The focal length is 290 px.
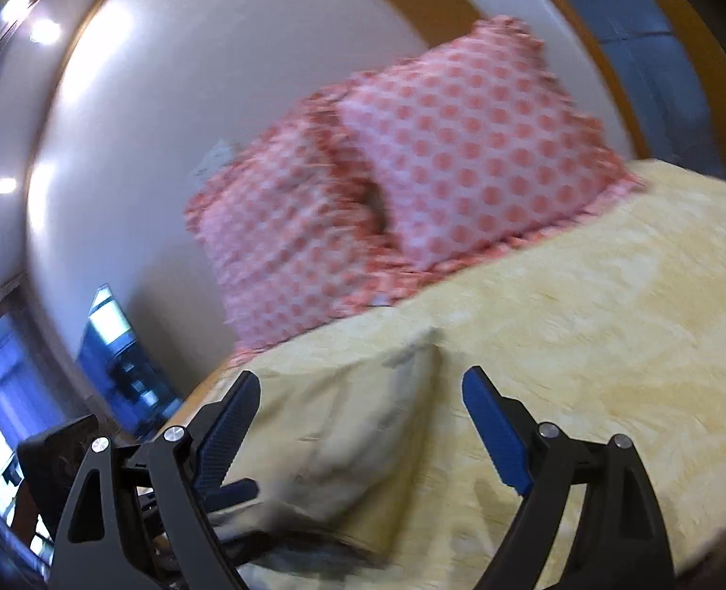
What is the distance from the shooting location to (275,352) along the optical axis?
1.960 feet

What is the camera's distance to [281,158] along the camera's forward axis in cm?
55.4

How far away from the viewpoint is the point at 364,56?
48.2 centimetres

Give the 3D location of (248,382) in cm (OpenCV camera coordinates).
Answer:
(-4.4, 3.4, 10.4)

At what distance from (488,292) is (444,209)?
0.163 meters

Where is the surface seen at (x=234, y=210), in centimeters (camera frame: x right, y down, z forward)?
(-30.0, -19.7, 61.4)

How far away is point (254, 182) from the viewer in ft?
1.922

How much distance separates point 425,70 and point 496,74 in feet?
0.419

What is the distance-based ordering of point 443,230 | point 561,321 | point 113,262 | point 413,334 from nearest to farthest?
point 561,321 < point 413,334 < point 443,230 < point 113,262

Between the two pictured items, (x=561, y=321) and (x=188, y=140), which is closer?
(x=561, y=321)

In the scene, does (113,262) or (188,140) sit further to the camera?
(113,262)

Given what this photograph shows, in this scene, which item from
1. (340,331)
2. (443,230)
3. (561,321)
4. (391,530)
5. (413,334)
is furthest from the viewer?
(340,331)

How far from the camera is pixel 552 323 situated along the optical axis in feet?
0.701

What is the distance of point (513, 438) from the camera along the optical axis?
7.0 cm

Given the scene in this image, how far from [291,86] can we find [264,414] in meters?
0.670

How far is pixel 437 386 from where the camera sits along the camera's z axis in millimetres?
239

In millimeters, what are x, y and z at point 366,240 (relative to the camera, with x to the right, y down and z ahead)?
(6, -104, 555)

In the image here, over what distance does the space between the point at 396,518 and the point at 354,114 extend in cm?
58.1

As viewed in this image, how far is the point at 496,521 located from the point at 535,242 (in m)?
0.367

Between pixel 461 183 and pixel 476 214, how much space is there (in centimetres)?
5.2

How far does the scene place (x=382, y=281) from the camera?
1.679 feet

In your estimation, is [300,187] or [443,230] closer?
[443,230]

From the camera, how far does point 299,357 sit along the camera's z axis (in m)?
0.493
